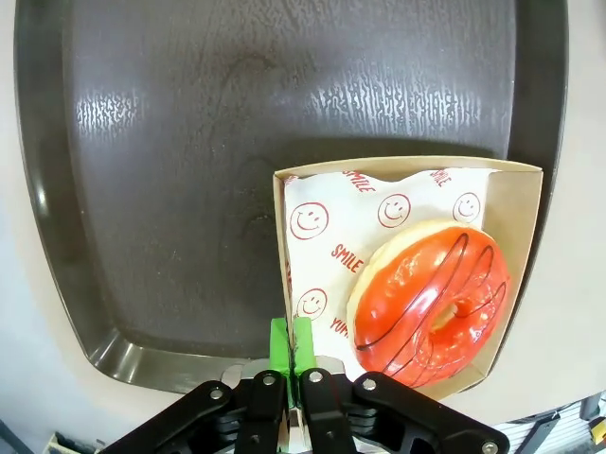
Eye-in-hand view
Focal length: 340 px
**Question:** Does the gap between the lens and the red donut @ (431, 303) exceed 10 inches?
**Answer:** No.

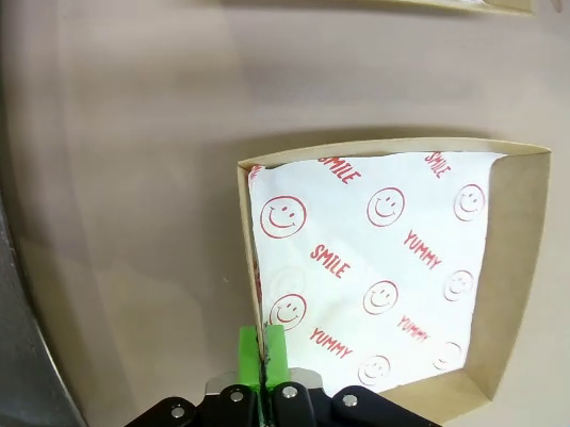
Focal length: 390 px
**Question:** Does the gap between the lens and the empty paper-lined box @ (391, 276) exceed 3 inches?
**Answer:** Yes.

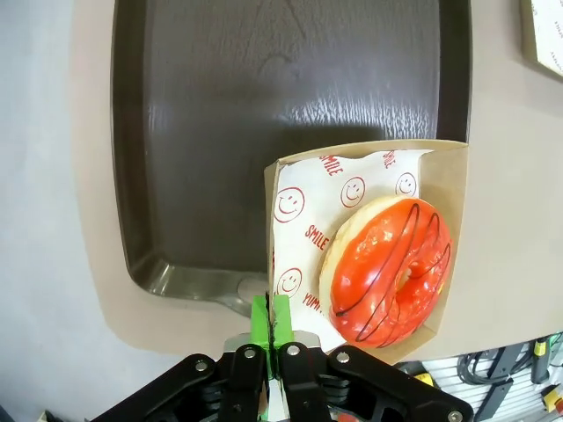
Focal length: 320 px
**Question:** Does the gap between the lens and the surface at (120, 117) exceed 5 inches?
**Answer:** Yes.

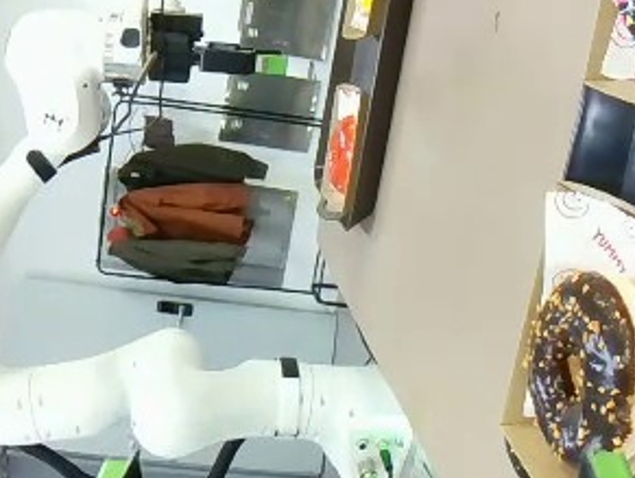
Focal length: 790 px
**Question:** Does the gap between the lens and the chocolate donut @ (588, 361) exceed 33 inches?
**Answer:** No.

